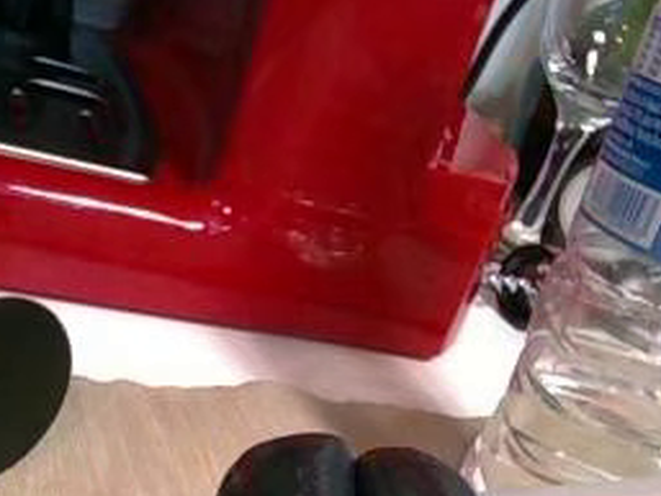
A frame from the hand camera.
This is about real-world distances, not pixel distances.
Q1. Determine the distance from the spot at <327, 47> to the spot at <291, 80>.
A1. 1.5 cm

Q2. Estimate the camera's range to the spot at <37, 343>.
1. 23.9 cm
2. 48.1 cm
A2. 1.

Q3. Would you say the spot at <327, 47> or the spot at <615, 260> is farther from the camera?
1. the spot at <615, 260>
2. the spot at <327, 47>
A3. 2.

Q4. From the spot at <37, 343>, how far is the spot at <327, 271>?
1. 20.5 cm
2. 14.0 cm
3. 9.6 cm
A4. 2.

Q5. Camera-to-spot at <307, 173> range?
1. 157.4 cm
2. 34.5 cm
3. 73.7 cm
4. 16.2 cm
A5. 2.

Q6. If I'm looking through this camera, how far away is the spot at <327, 271>?
1. 36.2 cm
2. 17.9 cm
3. 73.2 cm
4. 148.3 cm
A6. 1.

Q7. Can you measure the spot at <307, 173> to the spot at <615, 260>?
1. 12.9 cm
2. 8.6 cm
A7. 1.

